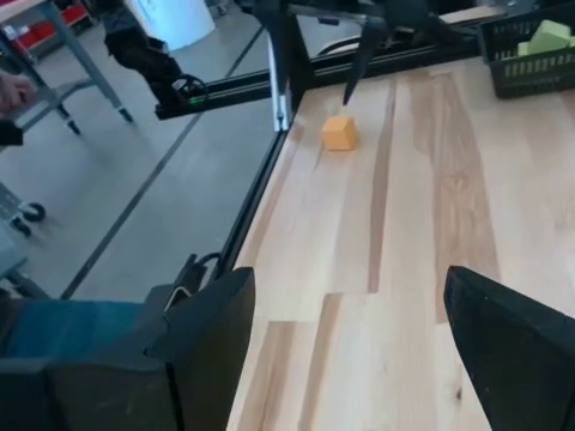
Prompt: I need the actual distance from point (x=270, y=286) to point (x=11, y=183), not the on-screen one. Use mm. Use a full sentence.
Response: The vector from point (x=270, y=286) to point (x=11, y=183) has a length of 3537 mm.

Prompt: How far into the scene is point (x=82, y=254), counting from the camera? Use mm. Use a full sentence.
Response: Measured from the camera, point (x=82, y=254) is 2088 mm away.

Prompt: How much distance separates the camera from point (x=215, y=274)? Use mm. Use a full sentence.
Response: From the lens, point (x=215, y=274) is about 373 mm away.

